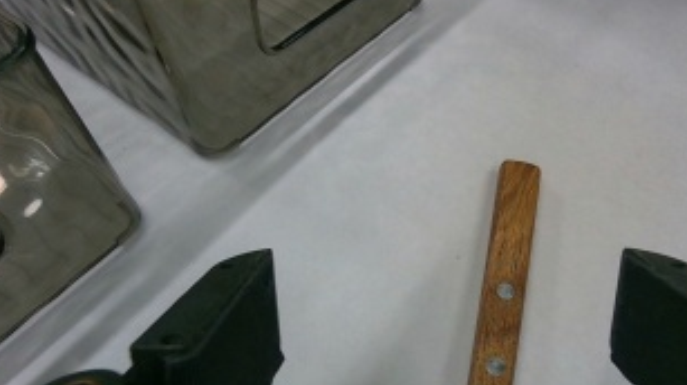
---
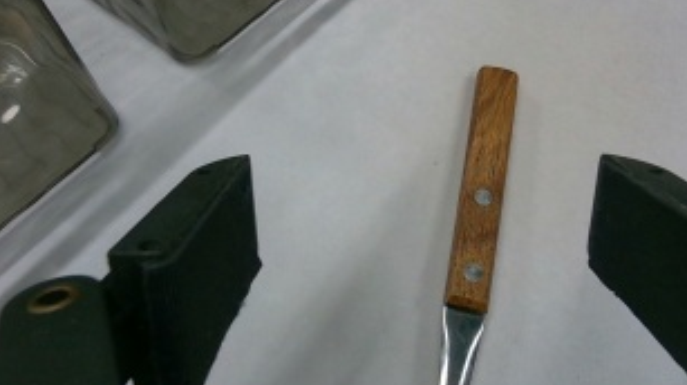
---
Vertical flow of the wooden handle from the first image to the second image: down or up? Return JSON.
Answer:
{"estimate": "up"}
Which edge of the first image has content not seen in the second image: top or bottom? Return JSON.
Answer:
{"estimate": "top"}
